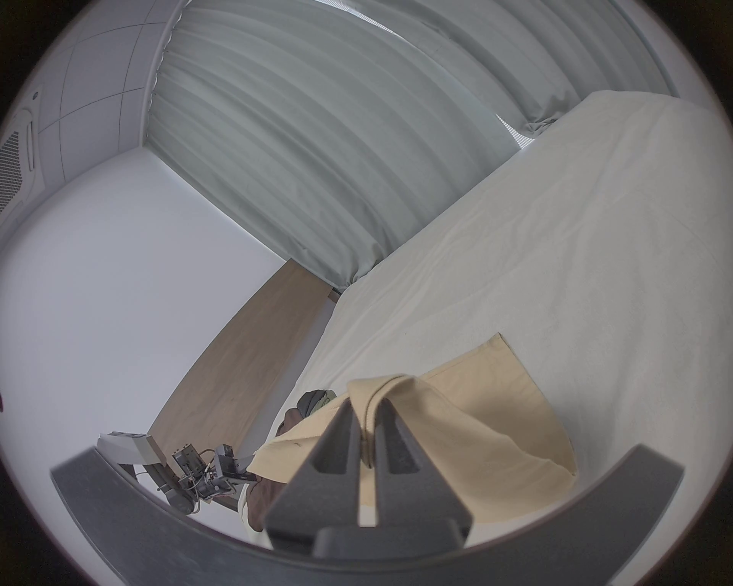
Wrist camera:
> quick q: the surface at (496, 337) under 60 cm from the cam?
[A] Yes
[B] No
[A]
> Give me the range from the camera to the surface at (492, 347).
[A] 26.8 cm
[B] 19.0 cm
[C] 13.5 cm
[A]
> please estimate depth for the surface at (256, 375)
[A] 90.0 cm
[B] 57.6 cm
[A]
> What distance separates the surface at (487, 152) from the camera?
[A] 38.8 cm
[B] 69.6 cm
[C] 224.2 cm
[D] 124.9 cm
[B]
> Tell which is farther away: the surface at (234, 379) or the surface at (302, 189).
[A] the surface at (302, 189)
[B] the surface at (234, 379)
[A]
